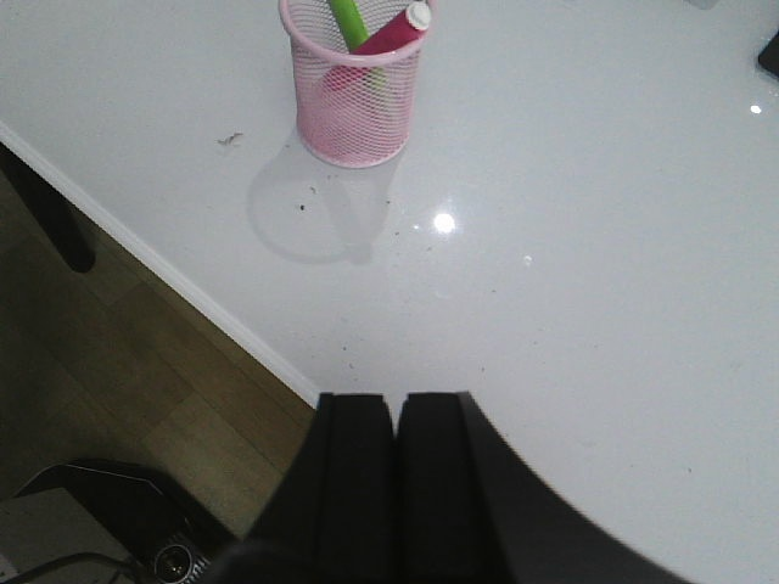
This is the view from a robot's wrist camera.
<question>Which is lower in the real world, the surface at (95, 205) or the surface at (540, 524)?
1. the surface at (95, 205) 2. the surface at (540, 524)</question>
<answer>1</answer>
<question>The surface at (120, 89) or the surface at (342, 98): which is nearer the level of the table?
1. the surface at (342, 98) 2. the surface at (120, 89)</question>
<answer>2</answer>
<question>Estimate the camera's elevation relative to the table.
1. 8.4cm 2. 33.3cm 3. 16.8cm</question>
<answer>2</answer>
